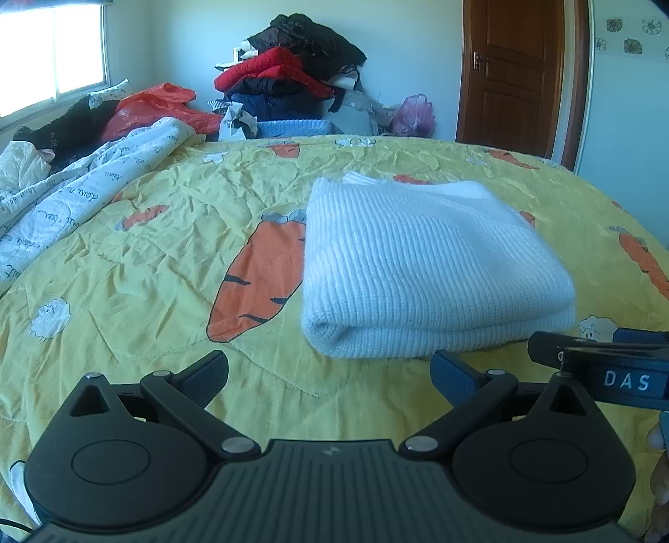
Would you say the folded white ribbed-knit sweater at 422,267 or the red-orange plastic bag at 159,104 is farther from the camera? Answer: red-orange plastic bag
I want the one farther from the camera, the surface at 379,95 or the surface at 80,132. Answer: surface at 379,95
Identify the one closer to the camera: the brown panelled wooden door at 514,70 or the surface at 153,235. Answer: surface at 153,235
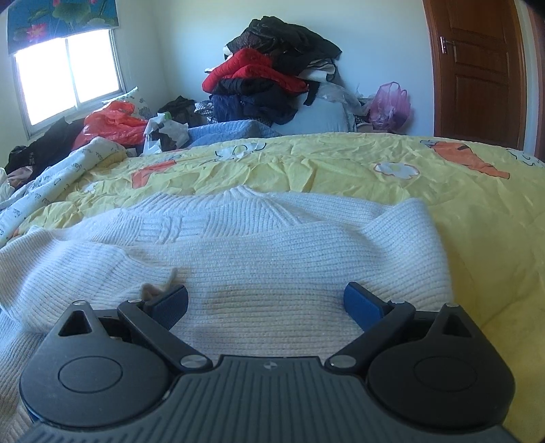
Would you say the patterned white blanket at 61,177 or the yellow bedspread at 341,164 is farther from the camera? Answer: patterned white blanket
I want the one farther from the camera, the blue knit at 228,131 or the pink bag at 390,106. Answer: pink bag
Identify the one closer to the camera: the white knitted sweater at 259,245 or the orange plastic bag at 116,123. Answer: white knitted sweater
